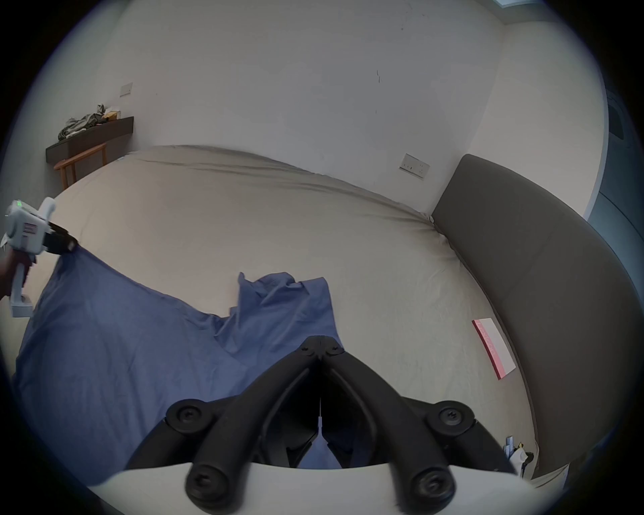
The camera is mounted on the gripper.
Find the distance between the point at x=174, y=318 and the camera. Reply in plain English. Estimated at 22.8 cm.
Find the distance between the point at x=380, y=338 and the camera. Reply in plain English. Estimated at 32.6 cm.
Find the distance between the point at x=272, y=129 and the camera. Reply in plain English. Estimated at 86.2 cm.
Find the distance between the point at x=358, y=161 and the camera. Reply in plain English. Estimated at 96.4 cm.
Find the distance between the point at x=206, y=378 and the camera. Reply in plain English. Estimated at 18.4 cm.
Find the distance between the point at x=454, y=378 and the camera. Reply in plain English. Estimated at 28.5 cm.
What's the distance from my viewpoint to the point at x=391, y=234? Reply in plain English. It's roughly 68.2 cm from the lens.
